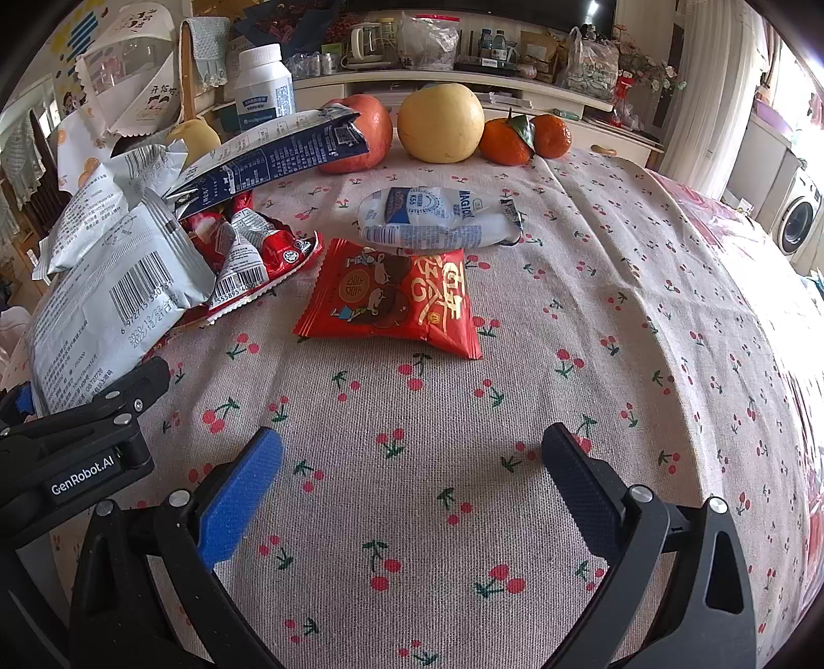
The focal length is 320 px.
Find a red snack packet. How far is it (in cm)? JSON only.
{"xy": [396, 304], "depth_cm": 12.7}
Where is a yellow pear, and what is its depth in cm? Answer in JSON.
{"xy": [441, 123], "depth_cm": 21.8}
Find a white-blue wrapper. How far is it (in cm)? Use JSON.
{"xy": [438, 221], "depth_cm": 16.2}
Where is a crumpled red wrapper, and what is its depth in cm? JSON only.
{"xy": [257, 247], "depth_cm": 14.7}
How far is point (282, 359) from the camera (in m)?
0.13
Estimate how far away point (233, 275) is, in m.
0.13
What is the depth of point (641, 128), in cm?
96.7
